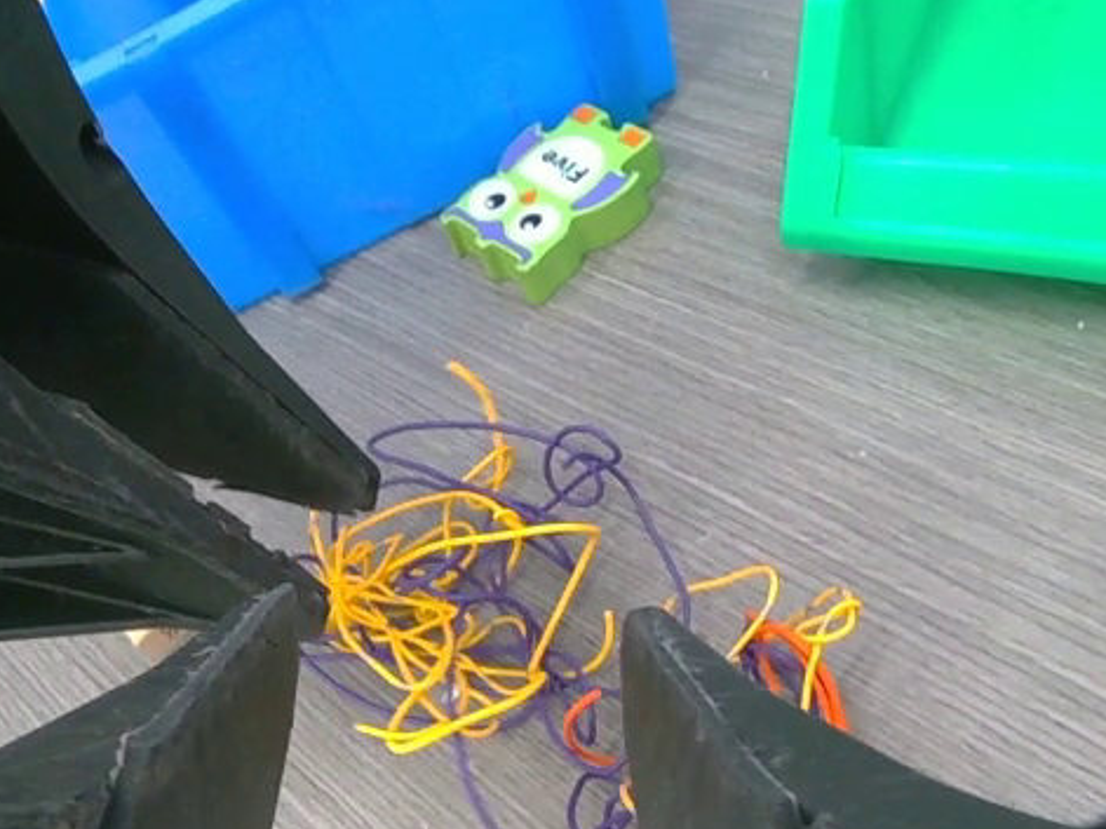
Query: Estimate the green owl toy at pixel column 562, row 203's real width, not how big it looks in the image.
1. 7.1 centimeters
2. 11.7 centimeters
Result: 1
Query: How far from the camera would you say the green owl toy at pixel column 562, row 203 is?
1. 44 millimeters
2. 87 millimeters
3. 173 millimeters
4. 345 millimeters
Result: 4
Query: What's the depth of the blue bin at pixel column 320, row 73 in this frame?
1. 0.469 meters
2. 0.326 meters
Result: 2
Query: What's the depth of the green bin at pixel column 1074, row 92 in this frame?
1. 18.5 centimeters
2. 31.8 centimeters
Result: 2
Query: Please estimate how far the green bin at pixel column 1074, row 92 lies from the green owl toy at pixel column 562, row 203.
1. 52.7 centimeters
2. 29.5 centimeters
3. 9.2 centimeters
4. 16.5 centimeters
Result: 4
